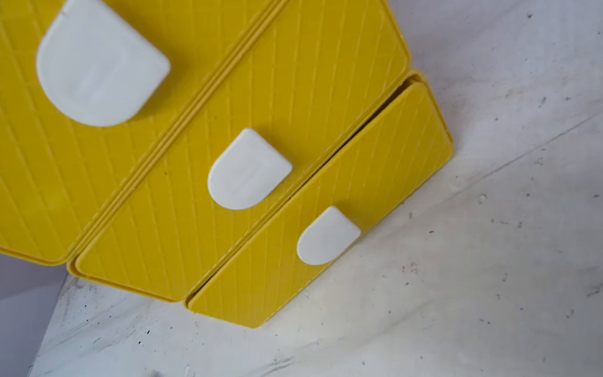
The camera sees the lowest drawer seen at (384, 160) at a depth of 0.213m.
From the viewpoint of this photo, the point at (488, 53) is 0.266m away.
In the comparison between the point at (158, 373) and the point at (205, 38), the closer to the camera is the point at (205, 38).
